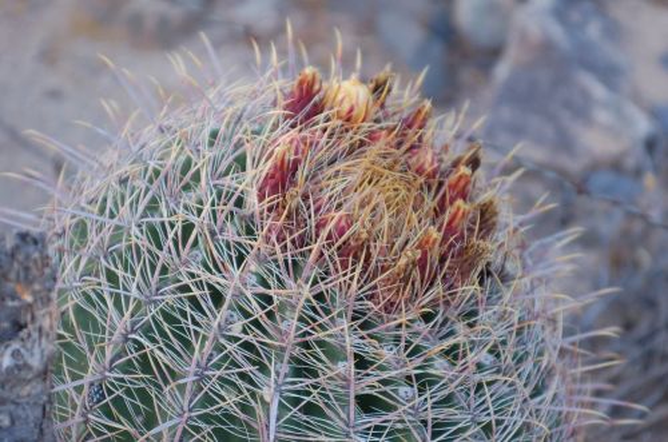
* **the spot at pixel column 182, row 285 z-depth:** 89.4 centimeters
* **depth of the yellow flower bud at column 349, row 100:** 95.6 centimeters
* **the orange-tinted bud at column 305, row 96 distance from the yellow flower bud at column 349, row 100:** 2.9 centimeters
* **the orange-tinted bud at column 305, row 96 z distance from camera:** 96.4 centimeters
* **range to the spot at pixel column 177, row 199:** 92.3 centimeters
